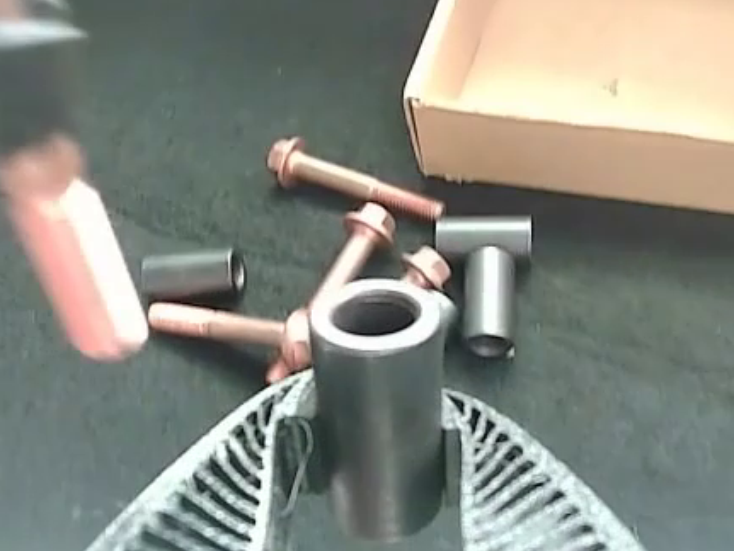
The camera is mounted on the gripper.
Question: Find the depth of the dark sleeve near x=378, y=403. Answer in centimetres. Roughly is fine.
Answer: About 11 centimetres

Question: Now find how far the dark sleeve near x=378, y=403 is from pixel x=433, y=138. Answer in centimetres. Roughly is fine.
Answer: About 20 centimetres

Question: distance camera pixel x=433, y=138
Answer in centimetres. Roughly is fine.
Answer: About 30 centimetres

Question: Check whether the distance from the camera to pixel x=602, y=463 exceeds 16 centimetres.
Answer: Yes

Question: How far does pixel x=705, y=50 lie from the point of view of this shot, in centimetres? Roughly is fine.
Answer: About 32 centimetres

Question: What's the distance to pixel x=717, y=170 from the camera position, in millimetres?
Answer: About 262 millimetres

